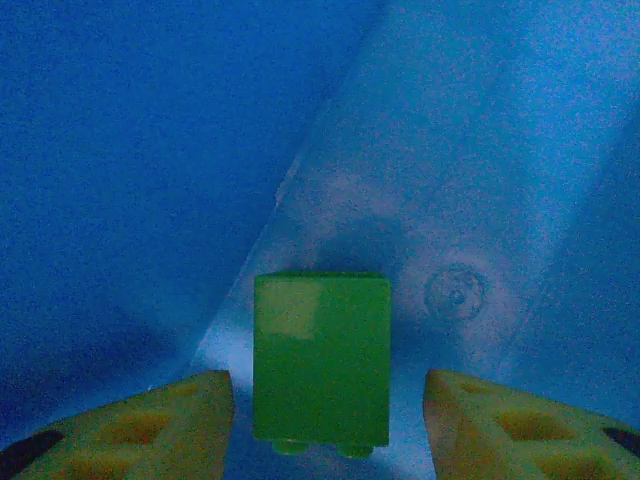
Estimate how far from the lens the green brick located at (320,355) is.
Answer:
0.087 meters
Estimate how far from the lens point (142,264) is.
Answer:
0.067 meters
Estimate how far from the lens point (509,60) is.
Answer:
0.117 meters
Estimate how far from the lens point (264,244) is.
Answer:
0.122 meters
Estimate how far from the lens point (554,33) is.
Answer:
0.116 meters
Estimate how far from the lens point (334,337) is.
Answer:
0.087 meters
